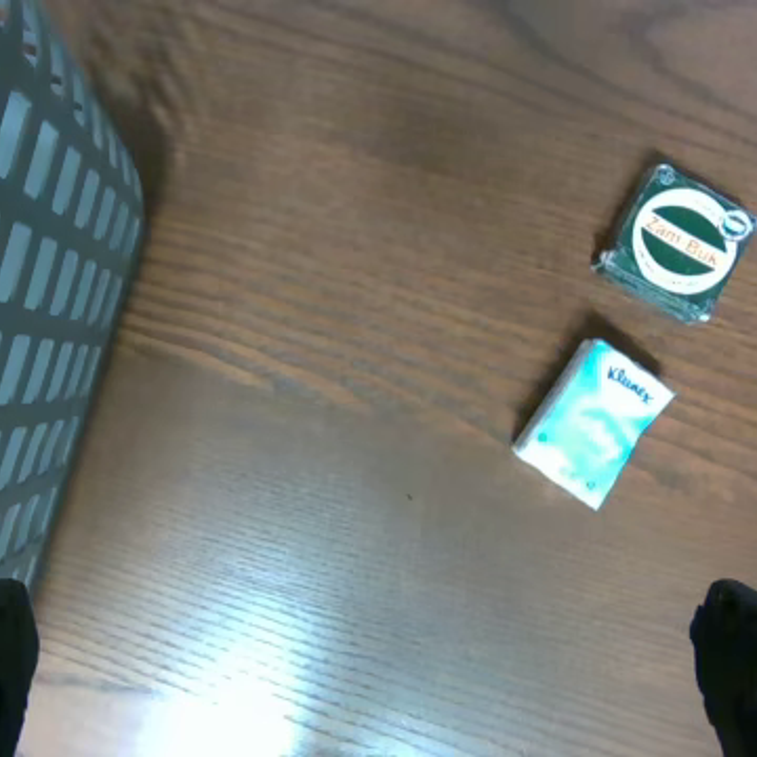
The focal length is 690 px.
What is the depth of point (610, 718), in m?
0.373
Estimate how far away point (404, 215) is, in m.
0.386
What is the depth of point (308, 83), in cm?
39.1
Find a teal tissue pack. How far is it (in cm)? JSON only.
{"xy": [608, 398], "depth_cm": 34.8}
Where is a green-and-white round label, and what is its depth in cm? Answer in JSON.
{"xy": [686, 234], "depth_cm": 35.7}
